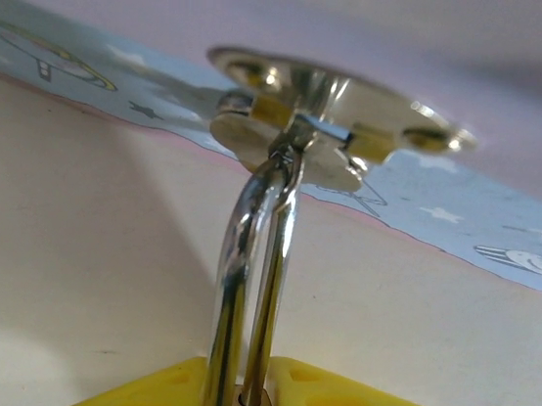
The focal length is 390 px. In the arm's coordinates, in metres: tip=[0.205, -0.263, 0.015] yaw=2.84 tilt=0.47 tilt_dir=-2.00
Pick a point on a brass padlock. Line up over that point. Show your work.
Brass padlock: at (234, 275)
Where the gripper would land: (238, 377)
Error right in the image ≈ -0.002 m
Error up in the image ≈ 0.028 m
Image right, in the arm's axes = (cos(yaw), sin(yaw)) = (cos(2.84), sin(2.84)) = (-0.955, 0.297)
Image up, in the arm's axes = (-sin(yaw), cos(yaw)) = (-0.297, -0.955)
Move = error right × image right + error up × image up = -0.002 × (-0.955, 0.297) + 0.028 × (-0.297, -0.955) = (-0.006, -0.027) m
Goal = tip + move = (0.205, -0.263) + (-0.006, -0.027) = (0.199, -0.290) m
Distance to move = √((-0.006)² + (-0.027)²) = 0.028 m
Lined up already (within 0.02 m)? 0.028 ≥ 0.02, so no
